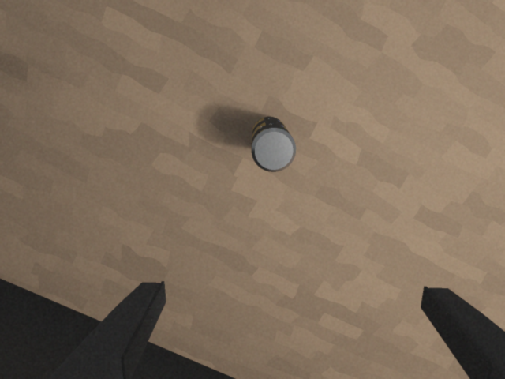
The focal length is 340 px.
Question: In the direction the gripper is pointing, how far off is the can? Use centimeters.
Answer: 29.1

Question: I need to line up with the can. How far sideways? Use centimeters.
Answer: left by 0.2

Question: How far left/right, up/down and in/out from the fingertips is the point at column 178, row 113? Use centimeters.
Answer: left by 14.2 / up by 3.0 / forward by 42.0

